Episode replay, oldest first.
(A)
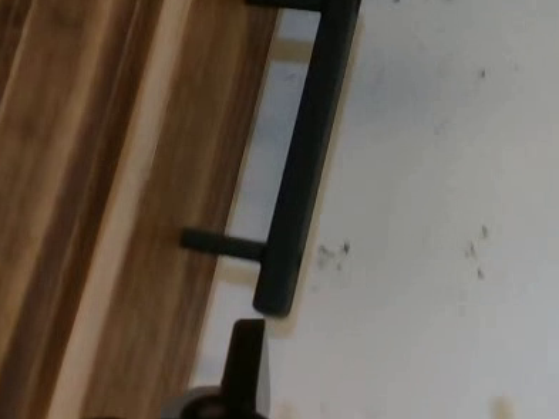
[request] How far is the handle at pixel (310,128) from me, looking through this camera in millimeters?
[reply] 392 mm
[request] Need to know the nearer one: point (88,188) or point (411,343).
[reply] Point (88,188)
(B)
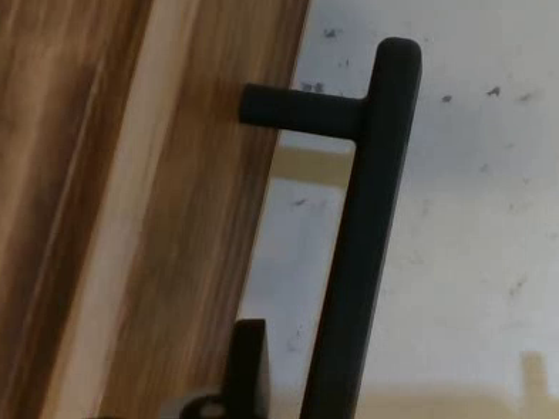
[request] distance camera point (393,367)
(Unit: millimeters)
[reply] 320 mm
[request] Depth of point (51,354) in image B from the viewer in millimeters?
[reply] 214 mm
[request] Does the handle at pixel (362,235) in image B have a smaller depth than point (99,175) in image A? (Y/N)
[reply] Y
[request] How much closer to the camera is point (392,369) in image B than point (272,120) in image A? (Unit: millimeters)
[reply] 158 mm
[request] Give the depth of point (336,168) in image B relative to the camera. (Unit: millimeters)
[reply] 345 mm
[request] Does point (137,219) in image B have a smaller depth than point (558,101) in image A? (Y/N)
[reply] Y
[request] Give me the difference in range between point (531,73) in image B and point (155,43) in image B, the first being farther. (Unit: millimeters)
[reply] 105 mm
